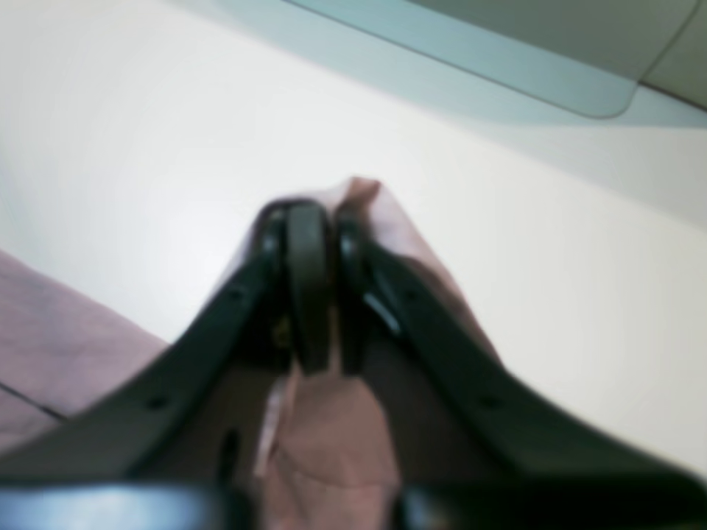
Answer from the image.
**Question:** Work out how far the spot at (256, 276) is from the camera's viewpoint. [metres] Just the number.
**Answer:** 0.089

**Question:** Which one is more distant from the lens: the spot at (700, 110) or the spot at (279, 182)?
**Answer:** spot at (700, 110)

**Question:** Estimate depth: the spot at (341, 138). [metres] Just the number.
**Answer:** 0.323

**Question:** How far back from the lens is the spot at (325, 153) in metres? Just the number.
**Answer:** 0.316

**Question:** Guess how far the spot at (34, 213) is from the lens. [metres] Just the number.
**Answer:** 0.277

**Question:** Please tell me the depth of the spot at (558, 248) as seen from the camera. [metres] Just the number.
**Answer:** 0.296

